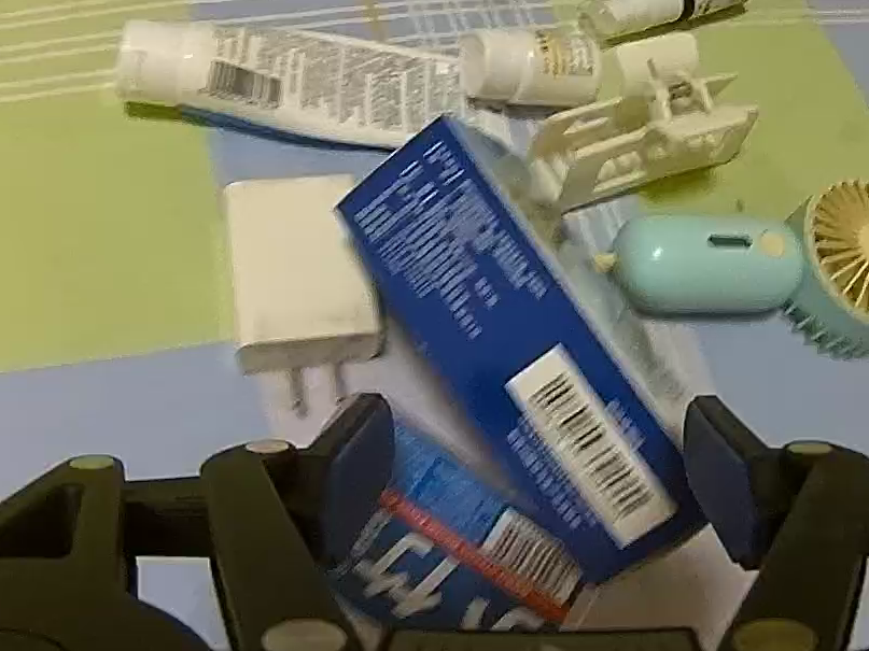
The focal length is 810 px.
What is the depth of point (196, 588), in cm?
18.9
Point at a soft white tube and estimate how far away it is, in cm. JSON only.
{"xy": [288, 82], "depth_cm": 25.9}
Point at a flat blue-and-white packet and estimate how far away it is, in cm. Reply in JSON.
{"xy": [444, 571], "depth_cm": 18.6}
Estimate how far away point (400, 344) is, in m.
0.24
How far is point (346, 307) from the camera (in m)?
0.22
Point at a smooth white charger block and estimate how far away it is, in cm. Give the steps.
Pixel: (298, 276)
Edges: (297, 178), (313, 368)
Size in the image = sqrt((313 - 297)**2 + (368 - 178)**2) = 191 px
Actual size ~ 5.6 cm
Distance from the camera = focal length * actual size / size in the image = 810 * 5.6 / 191 = 23.7 cm
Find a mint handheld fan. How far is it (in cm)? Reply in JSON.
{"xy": [778, 265], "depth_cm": 27.0}
